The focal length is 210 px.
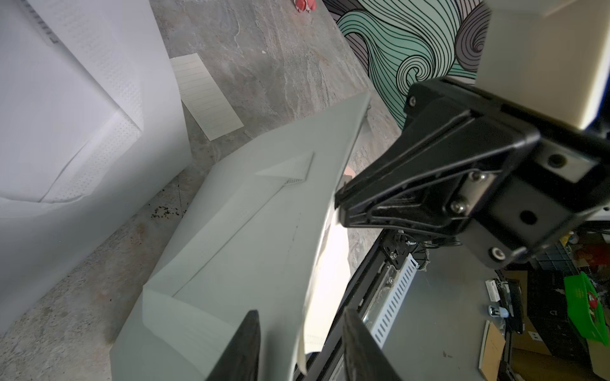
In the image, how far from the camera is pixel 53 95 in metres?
0.129

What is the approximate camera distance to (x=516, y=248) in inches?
4.22

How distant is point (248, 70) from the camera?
41.6 cm

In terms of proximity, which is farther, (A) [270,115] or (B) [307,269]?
(A) [270,115]

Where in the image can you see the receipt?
(333, 264)

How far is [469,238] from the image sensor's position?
12.8 cm

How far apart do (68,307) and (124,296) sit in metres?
0.046

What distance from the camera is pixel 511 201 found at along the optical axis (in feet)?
0.344

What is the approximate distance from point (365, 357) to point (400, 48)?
2.505 ft

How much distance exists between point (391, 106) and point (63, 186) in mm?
785

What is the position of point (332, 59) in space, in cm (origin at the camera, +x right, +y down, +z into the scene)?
(8.4, -33.5, 57.1)

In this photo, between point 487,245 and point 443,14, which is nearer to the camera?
point 487,245

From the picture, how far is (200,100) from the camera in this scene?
1.152 feet

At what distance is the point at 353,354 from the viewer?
75mm

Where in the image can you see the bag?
[247,230]

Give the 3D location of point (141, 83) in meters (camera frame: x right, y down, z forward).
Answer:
(-0.124, -0.081, 0.166)

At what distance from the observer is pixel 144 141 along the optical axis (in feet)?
0.645

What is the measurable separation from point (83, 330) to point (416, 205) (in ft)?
1.110

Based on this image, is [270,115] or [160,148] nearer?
[160,148]
